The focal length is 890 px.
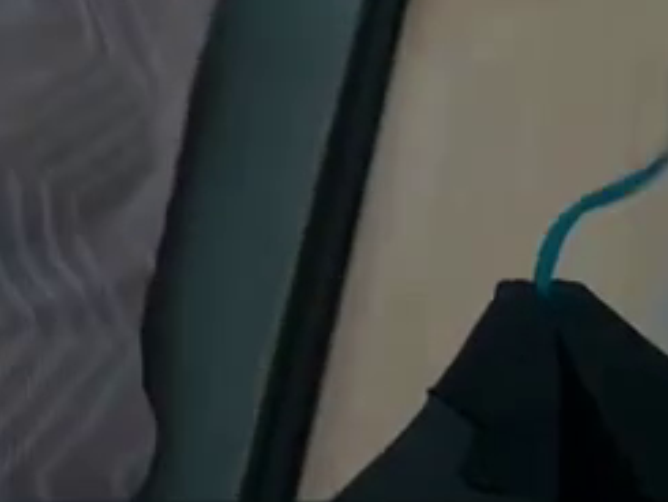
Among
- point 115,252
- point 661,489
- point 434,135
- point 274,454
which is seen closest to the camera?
point 661,489

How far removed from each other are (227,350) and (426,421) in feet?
3.844

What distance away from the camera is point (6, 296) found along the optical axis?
106.2cm

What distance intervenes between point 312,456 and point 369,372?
0.045 meters

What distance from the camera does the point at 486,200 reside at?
41.8 cm

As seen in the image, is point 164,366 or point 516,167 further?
point 164,366

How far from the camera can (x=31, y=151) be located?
105.6 centimetres

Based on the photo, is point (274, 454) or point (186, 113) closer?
point (274, 454)

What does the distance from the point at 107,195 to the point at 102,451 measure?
0.315 metres

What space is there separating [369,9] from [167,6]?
0.847 metres

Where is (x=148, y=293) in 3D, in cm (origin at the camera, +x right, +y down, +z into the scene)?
(-25.2, 5.6, 129.9)

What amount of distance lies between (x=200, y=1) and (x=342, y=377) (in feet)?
3.189

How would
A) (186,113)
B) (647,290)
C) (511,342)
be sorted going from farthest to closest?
(186,113) > (647,290) > (511,342)

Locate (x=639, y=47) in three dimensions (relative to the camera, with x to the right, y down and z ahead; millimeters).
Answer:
(148, -98, 407)

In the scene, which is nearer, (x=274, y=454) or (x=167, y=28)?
(x=274, y=454)

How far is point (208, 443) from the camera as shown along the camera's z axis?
1200 mm

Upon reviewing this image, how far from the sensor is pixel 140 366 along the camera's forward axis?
3.974 ft

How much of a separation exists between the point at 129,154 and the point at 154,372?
0.971 ft

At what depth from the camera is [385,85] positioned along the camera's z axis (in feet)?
1.516

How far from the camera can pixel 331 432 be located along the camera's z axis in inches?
16.35

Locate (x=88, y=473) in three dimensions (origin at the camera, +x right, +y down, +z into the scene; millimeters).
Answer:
(-275, 253, 1099)

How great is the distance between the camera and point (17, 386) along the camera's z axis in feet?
3.418

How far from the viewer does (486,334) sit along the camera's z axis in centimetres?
9.0
